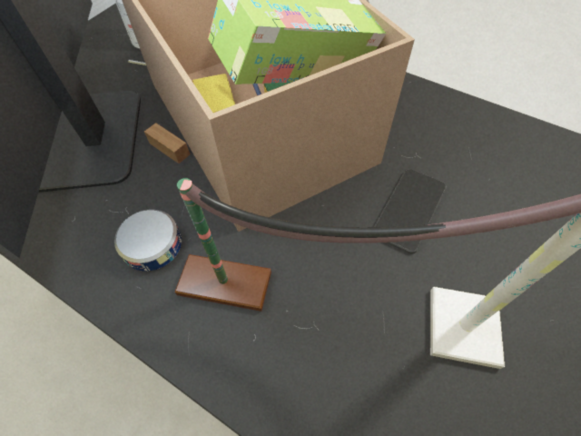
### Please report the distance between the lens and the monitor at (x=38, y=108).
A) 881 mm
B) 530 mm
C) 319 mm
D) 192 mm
B

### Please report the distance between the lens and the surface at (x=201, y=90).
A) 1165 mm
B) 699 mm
B

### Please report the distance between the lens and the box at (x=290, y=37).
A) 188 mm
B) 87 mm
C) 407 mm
C

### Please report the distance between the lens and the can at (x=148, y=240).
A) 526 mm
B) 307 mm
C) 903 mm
A

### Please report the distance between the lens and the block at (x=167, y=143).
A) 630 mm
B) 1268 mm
A

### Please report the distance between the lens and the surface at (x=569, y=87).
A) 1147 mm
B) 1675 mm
B

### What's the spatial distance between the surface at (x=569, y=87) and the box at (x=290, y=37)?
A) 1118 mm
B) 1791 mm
B

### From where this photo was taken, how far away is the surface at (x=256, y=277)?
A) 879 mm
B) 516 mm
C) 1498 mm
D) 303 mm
B

